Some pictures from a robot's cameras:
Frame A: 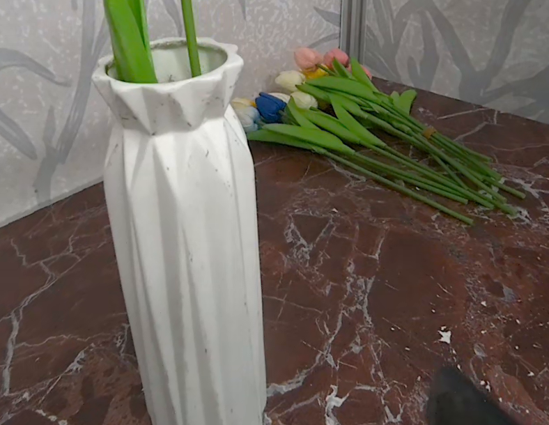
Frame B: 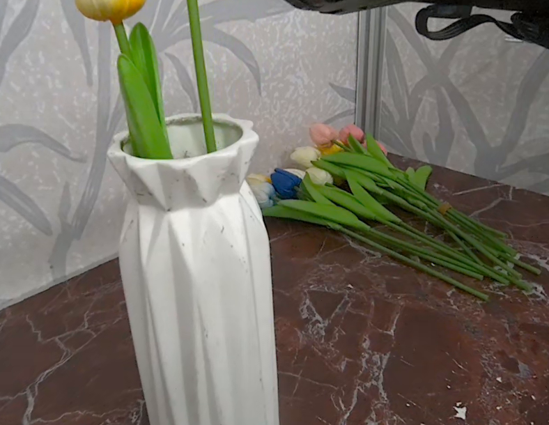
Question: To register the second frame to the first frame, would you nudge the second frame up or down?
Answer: Up.

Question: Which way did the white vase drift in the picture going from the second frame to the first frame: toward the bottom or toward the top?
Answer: Toward the top.

